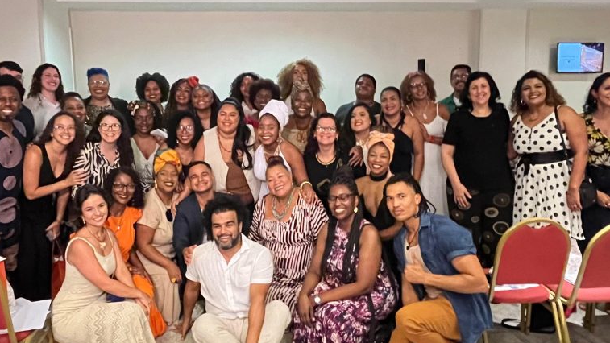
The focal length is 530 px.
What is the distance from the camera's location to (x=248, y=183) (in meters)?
3.73

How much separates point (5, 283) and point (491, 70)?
21.0 feet

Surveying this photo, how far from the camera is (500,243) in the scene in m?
2.82

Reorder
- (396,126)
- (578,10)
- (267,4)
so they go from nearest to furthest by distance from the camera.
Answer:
1. (396,126)
2. (267,4)
3. (578,10)

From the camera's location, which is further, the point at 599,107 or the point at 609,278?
the point at 599,107

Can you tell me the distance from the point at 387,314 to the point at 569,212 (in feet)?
4.60

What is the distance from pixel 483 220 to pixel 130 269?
2.37m

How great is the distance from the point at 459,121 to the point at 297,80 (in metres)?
1.59

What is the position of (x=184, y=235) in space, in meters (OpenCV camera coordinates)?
(-0.78, 0.41, 3.32)

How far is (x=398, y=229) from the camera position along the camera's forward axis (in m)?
3.07

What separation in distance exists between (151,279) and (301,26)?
442 centimetres

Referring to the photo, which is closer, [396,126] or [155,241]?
[155,241]

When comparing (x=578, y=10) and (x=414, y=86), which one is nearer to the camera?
(x=414, y=86)

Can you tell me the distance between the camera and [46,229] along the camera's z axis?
3.13 meters

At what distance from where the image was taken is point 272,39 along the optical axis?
270 inches

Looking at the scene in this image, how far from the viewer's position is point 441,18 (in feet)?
23.8

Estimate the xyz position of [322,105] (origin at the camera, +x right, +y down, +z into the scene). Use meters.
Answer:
(0.14, -0.55, 4.49)

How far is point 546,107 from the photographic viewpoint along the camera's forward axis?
354cm

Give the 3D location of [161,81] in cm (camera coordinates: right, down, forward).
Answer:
(-137, -86, 492)

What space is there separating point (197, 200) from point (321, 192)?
0.82m

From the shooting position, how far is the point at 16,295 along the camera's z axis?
10.0ft

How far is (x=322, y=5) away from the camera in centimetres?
626

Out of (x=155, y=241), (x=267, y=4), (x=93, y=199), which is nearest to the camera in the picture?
(x=93, y=199)
